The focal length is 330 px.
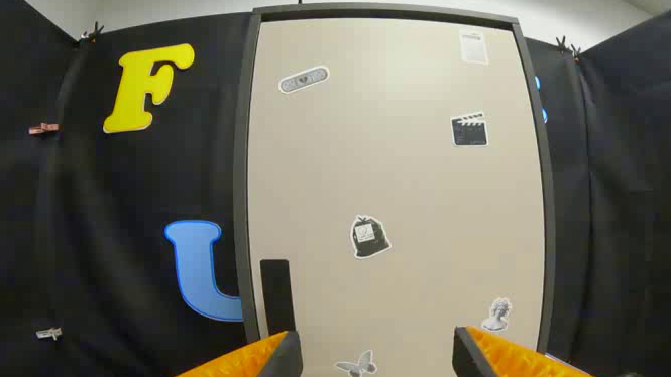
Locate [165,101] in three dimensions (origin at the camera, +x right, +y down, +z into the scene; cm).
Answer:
(-45.8, -26.3, 77.3)

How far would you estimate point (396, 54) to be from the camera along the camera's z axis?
0.37 metres

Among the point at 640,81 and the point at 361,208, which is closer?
the point at 361,208

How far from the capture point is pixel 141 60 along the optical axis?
77.5 centimetres

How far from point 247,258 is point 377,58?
0.994ft

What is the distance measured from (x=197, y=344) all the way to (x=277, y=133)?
2.277ft

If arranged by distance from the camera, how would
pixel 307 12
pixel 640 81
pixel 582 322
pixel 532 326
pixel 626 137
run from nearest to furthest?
pixel 532 326 < pixel 307 12 < pixel 640 81 < pixel 626 137 < pixel 582 322

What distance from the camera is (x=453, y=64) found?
1.202ft

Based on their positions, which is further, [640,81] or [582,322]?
[582,322]

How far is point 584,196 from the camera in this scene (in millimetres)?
826

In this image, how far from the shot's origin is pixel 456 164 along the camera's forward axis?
0.35 metres

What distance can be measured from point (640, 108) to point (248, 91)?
1024 millimetres

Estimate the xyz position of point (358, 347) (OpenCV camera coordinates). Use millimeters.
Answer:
(21, 206, 335)

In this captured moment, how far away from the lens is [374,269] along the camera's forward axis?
1.124 ft

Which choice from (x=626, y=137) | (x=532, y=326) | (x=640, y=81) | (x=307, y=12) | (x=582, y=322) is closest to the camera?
(x=532, y=326)

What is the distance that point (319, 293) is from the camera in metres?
0.34

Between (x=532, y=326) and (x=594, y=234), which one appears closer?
(x=532, y=326)

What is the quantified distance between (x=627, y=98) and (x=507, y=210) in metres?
0.83

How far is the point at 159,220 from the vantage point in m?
0.74

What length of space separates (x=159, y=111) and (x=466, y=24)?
75.4 cm

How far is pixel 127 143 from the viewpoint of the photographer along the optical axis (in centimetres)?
74.9

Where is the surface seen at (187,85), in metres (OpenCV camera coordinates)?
(-0.405, -0.313, 0.785)

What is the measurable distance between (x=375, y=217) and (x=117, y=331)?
2.731 feet
